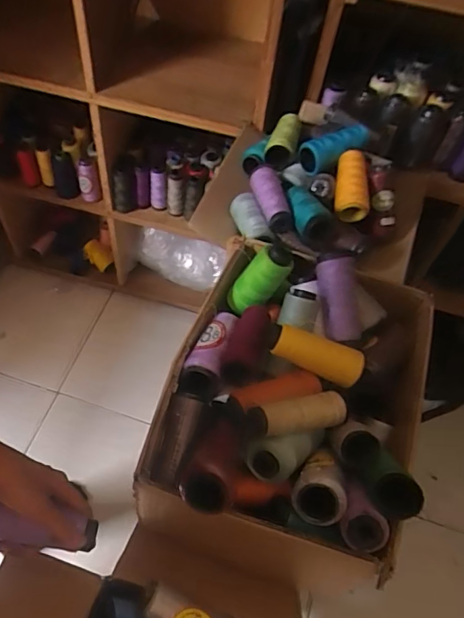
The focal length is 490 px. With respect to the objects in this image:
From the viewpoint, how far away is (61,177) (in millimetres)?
1248

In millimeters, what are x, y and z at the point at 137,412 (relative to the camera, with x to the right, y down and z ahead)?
(-257, 283, 1302)

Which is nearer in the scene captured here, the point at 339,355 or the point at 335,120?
the point at 339,355

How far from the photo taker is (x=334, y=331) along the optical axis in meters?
0.602

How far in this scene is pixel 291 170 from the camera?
84.5 centimetres

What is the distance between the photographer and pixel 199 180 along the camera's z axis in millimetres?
1190

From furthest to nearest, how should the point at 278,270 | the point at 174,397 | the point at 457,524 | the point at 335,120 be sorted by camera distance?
1. the point at 457,524
2. the point at 335,120
3. the point at 278,270
4. the point at 174,397

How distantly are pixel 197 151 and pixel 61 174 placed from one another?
34.3cm

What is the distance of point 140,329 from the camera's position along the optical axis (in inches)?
56.86

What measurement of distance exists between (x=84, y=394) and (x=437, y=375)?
982 millimetres

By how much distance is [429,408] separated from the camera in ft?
4.634

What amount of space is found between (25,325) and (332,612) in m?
1.124

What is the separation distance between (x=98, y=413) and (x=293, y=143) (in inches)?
34.03

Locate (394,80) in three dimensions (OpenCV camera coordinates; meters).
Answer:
(0.293, -0.410, 0.981)

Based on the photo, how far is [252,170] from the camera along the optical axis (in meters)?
0.866

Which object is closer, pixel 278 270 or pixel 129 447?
pixel 278 270

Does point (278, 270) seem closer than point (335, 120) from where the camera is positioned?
Yes

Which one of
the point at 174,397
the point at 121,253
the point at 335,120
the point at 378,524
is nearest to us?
the point at 378,524

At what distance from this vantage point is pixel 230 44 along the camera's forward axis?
1130mm

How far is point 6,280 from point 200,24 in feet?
2.897

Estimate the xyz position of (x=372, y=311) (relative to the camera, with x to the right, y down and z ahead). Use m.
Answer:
(0.172, 0.006, 0.628)

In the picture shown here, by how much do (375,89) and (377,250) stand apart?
1.095 ft

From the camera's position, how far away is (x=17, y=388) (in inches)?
52.62
